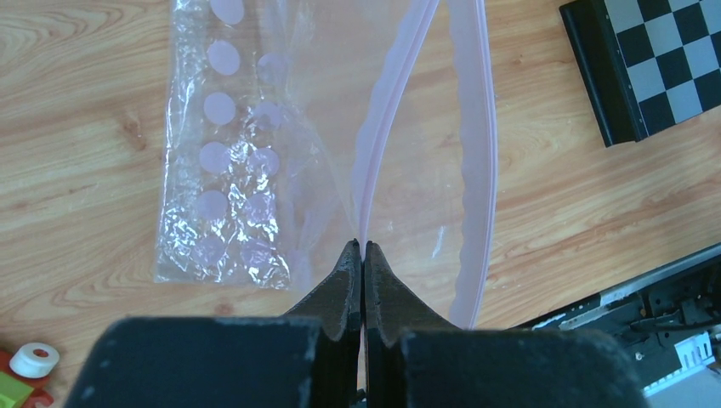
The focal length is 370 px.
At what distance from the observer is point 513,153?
37.4 centimetres

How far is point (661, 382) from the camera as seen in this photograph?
0.410 meters

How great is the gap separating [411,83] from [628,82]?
0.214 metres

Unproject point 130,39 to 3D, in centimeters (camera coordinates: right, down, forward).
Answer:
(-19.9, -14.1, 30.6)

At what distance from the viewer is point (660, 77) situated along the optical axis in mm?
361

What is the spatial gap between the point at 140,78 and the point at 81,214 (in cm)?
12.4

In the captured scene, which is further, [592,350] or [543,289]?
[543,289]

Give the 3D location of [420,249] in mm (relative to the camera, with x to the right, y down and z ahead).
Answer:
(52, 41, 357)

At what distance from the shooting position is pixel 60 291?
299 millimetres

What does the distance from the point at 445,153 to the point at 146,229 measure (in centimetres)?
27.9

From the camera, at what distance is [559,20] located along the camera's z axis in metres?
0.381

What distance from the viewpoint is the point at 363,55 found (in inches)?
13.24

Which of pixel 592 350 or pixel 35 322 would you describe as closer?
pixel 592 350

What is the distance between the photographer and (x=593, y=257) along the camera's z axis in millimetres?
393

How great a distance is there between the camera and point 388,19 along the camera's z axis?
338 mm

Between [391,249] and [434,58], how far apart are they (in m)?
0.190

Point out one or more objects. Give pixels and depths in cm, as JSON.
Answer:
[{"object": "white wheel", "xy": [25, 370], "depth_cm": 27.3}]

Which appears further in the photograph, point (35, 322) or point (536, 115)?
point (536, 115)
